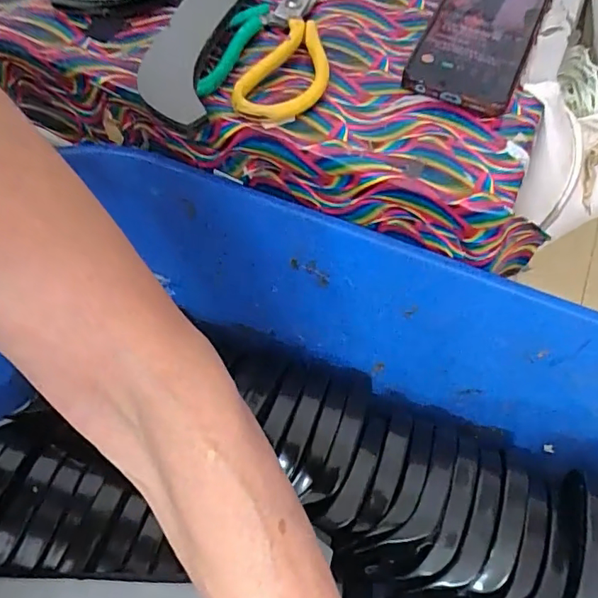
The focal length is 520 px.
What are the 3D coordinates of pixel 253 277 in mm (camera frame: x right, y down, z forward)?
(-36, -16, 418)

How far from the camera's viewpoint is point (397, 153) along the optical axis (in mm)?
343

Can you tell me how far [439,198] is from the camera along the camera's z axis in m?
0.327

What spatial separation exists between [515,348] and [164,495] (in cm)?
26.4

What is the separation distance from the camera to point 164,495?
220 millimetres

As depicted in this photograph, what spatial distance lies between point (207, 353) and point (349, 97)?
23.3cm

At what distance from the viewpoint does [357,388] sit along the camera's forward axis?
412 millimetres

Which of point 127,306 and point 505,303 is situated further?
point 505,303

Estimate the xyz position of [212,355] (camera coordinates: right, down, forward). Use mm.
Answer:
(-37, 25, 227)

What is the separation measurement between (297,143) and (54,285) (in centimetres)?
20.5

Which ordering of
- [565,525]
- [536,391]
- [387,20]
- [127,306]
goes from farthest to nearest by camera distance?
[387,20]
[536,391]
[565,525]
[127,306]

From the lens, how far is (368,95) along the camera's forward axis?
37.8 centimetres

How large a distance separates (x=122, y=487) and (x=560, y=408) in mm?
328

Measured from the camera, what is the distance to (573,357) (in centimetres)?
35.6

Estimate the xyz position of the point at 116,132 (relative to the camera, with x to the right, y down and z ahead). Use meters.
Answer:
(-0.139, -0.126, 0.415)

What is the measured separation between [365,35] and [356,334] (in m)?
0.228

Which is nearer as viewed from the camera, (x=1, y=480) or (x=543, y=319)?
(x=543, y=319)

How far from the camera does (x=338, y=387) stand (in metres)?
0.415

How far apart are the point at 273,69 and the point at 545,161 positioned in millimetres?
220

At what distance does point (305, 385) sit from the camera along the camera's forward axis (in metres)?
0.418

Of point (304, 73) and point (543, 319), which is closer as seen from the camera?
point (543, 319)

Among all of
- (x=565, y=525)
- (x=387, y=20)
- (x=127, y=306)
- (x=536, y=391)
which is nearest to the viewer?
(x=127, y=306)

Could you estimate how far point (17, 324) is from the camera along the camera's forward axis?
7.39 inches
